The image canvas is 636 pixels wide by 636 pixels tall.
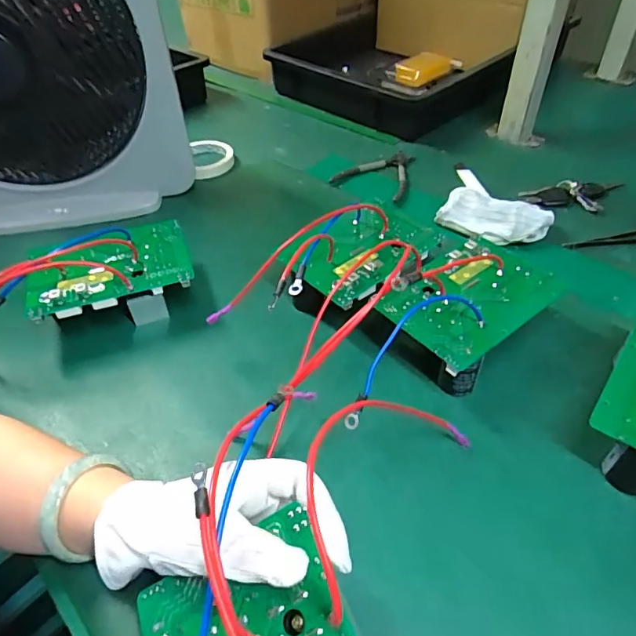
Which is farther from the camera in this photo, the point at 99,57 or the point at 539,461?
the point at 99,57

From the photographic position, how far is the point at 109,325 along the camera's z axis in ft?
1.636

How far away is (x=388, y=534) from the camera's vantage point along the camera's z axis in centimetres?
35.8

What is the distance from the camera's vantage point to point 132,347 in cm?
48.3

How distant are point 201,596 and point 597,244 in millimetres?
566

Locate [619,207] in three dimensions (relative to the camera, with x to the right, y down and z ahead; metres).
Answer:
(0.393, -0.144, 0.635)

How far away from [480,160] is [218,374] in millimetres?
538

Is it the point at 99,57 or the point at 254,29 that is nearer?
the point at 99,57

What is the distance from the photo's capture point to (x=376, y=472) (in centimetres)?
38.8

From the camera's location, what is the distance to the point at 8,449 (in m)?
0.336

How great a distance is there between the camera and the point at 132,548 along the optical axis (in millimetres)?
272

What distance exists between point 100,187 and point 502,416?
1.869 ft

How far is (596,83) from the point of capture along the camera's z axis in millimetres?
924

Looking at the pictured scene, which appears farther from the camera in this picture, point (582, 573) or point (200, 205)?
point (200, 205)

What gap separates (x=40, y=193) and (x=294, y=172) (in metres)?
0.346

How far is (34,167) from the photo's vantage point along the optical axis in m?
0.605

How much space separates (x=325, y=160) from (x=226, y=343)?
1.208 feet

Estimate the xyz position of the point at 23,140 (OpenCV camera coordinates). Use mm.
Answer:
(-359, -217, 580)

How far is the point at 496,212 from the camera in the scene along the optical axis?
585 millimetres

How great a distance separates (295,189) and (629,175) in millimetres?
469

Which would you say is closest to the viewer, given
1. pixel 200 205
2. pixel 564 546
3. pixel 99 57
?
pixel 564 546

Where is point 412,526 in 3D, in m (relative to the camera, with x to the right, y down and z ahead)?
(0.071, 0.157, 0.363)

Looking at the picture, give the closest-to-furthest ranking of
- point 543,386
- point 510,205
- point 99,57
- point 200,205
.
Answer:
point 543,386 → point 99,57 → point 510,205 → point 200,205
